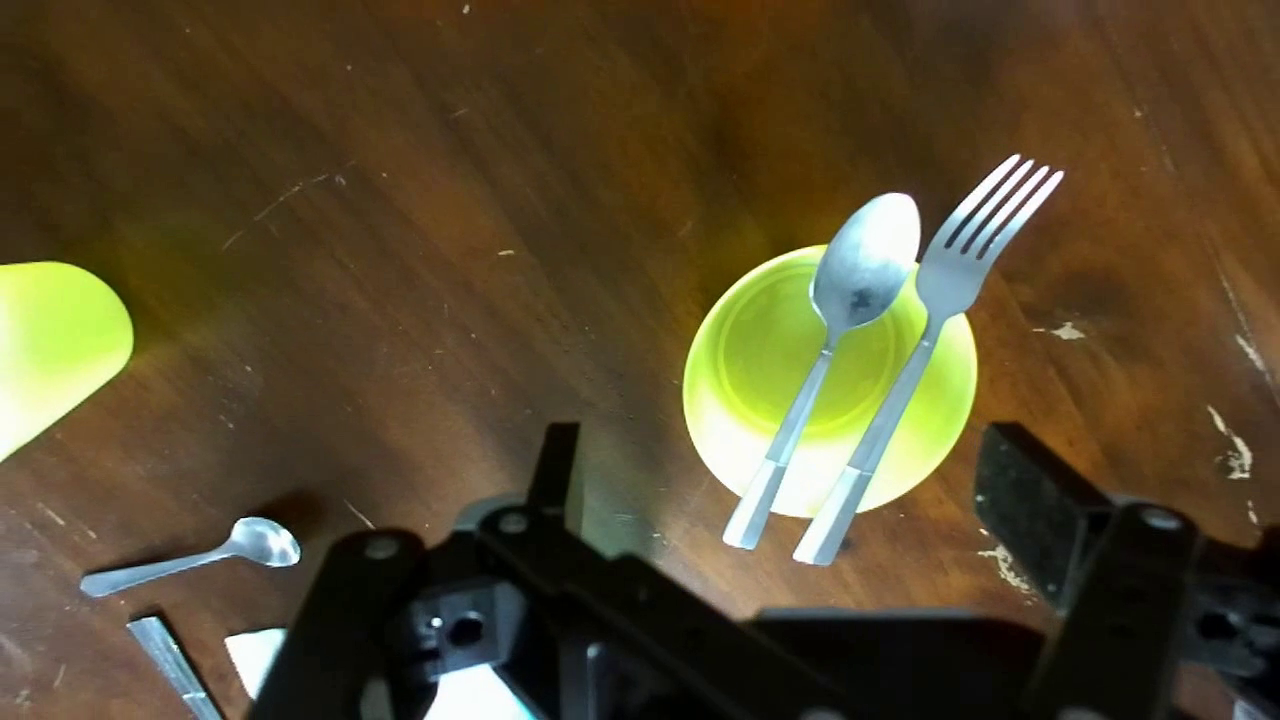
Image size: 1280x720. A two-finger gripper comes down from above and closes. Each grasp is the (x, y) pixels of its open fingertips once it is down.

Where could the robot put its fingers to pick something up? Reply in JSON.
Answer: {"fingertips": [[855, 333], [979, 395]]}

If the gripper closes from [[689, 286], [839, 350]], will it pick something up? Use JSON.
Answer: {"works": true}

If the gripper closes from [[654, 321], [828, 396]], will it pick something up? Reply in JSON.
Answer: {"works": true}

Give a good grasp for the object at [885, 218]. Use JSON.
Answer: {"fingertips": [[670, 306], [834, 370]]}

